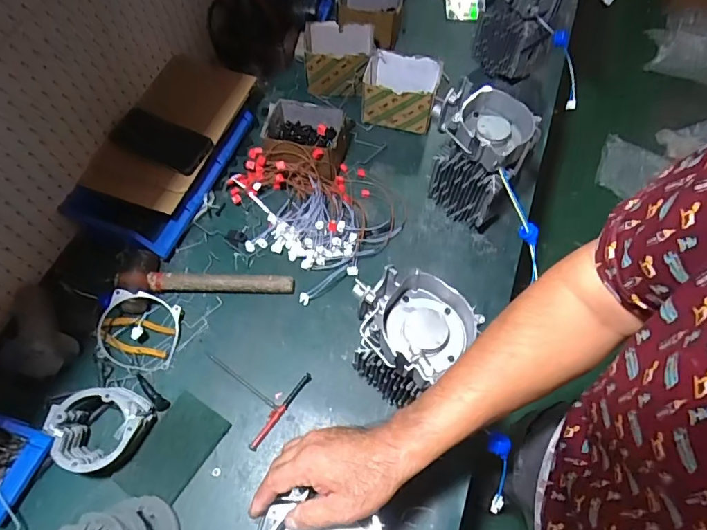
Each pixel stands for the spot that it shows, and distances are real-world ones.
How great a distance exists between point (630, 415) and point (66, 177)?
0.809 metres

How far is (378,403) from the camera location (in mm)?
674

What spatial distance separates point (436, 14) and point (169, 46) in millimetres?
620

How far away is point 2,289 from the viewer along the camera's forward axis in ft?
2.240

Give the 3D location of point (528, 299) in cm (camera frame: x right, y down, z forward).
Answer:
(15.1, 3.0, 39.2)

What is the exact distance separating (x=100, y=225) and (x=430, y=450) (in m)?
0.617

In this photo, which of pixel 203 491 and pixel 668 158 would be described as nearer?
pixel 203 491

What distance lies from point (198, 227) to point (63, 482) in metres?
0.422

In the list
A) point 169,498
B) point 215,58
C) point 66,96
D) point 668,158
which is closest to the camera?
point 169,498

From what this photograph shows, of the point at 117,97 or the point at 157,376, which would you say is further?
the point at 117,97

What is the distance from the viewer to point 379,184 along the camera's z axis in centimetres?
86.0

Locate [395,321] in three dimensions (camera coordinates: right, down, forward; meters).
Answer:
(0.052, 0.071, 0.571)

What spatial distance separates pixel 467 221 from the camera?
81.1cm

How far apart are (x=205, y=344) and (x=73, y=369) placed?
0.669ft

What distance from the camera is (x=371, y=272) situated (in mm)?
776

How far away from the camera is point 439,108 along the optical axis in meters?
0.718

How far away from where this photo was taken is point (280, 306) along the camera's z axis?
74.4cm

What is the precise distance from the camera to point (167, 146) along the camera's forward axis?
2.475 feet

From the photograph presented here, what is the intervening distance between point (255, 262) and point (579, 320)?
0.544m

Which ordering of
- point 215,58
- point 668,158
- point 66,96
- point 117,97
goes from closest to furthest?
point 66,96, point 117,97, point 215,58, point 668,158

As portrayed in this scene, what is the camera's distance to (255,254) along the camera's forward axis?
30.86 inches

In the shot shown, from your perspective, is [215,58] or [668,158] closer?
[215,58]

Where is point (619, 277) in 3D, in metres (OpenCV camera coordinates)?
(0.193, 0.009, 0.331)
